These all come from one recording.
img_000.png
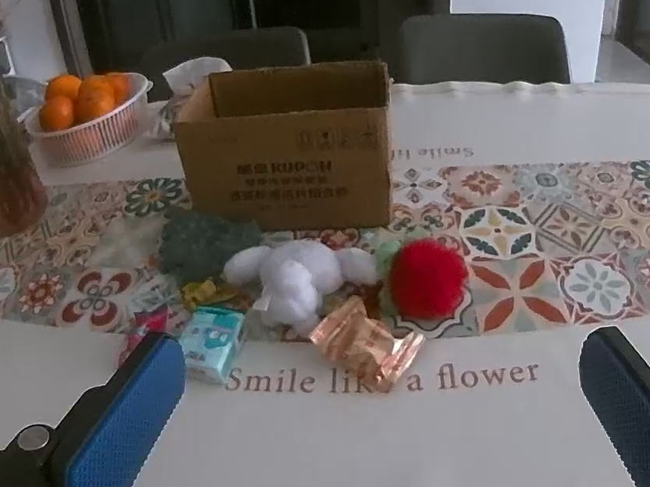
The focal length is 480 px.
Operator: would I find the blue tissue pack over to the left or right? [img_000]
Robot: Left.
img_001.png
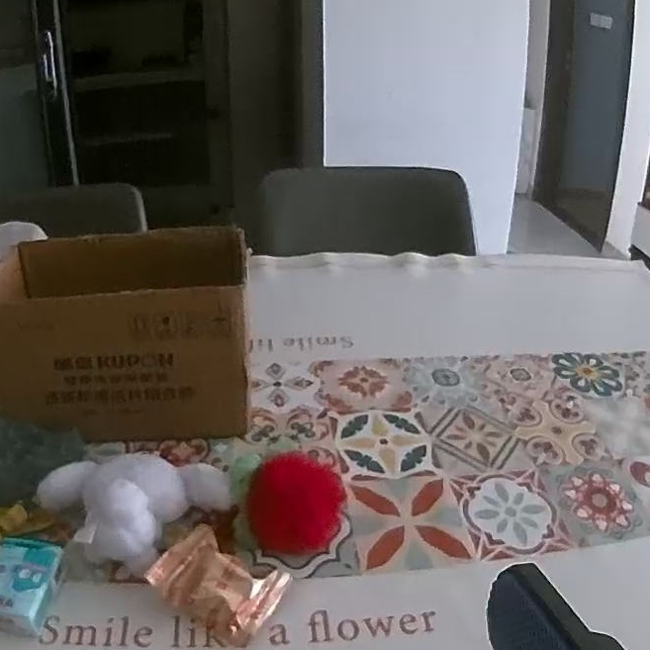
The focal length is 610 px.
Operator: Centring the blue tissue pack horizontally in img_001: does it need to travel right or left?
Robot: Right.
